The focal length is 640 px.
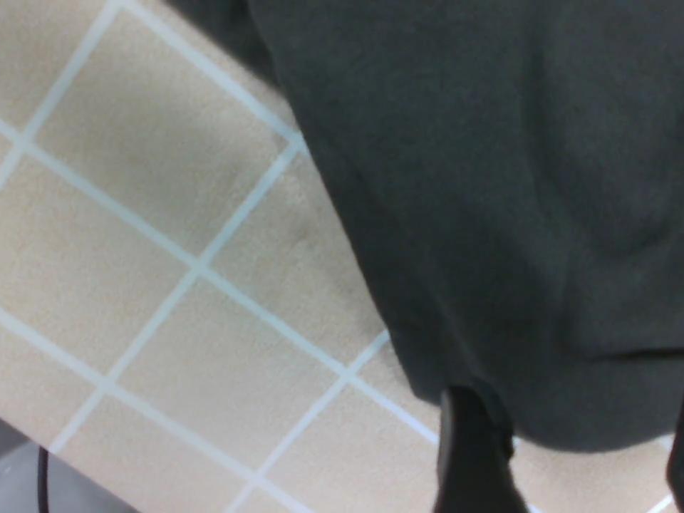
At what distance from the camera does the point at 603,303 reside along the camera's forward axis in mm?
160

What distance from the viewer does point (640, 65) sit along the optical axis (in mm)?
142

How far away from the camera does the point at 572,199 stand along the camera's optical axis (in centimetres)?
15.1

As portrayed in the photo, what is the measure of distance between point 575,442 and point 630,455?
0.66 inches

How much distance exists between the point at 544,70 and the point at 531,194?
28mm

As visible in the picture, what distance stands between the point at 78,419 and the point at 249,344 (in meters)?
0.050

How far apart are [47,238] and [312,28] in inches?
3.13

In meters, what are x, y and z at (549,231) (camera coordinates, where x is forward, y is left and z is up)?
(0.154, -0.049, 0.006)

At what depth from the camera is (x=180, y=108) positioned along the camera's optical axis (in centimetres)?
14.6

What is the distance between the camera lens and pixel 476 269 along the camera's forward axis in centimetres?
15.6

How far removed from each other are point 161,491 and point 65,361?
0.147 feet

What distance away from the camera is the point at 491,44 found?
14.1 cm

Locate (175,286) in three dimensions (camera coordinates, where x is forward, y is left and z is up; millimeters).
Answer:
(159, 41, -7)

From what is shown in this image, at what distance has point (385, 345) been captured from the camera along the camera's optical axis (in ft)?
0.541

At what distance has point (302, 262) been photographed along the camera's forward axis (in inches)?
6.21

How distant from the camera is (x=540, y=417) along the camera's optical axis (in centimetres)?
17.1

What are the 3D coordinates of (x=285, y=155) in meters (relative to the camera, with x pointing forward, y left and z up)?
(0.150, 0.013, 0.023)

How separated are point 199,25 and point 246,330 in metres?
0.072
